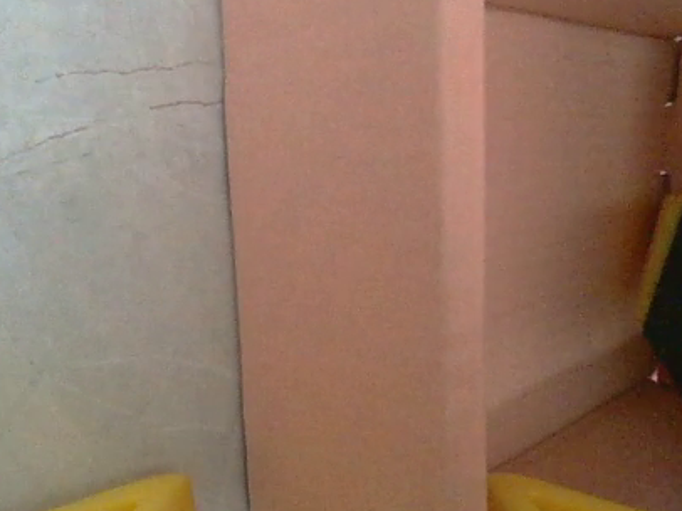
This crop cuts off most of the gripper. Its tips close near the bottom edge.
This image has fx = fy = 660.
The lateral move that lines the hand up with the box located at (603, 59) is 2.5 in to the right.
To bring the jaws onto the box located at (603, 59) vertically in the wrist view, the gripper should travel 1.9 in up.
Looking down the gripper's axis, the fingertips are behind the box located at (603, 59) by 3.5 in.
